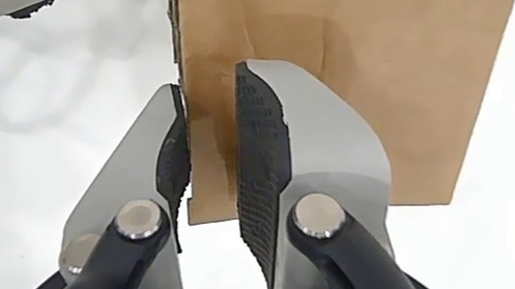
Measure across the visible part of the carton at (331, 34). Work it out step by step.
Real size ≈ 8.1 cm
Edge pixels: (175, 47), (507, 20)
Size in pixels = √((507 − 175)² + (47 − 20)²) = 333 px
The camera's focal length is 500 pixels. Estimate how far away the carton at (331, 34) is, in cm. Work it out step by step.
Depth = focal length × real size ÷ size in pixels = 500 × 8.1 ÷ 333 = 12.2 cm
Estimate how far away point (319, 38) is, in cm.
12.2
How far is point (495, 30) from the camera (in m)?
0.12
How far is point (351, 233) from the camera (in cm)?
8.4
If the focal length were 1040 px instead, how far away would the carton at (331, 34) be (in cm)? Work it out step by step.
Depth = focal length × real size ÷ size in pixels = 1040 × 8.1 ÷ 333 = 25.3 cm
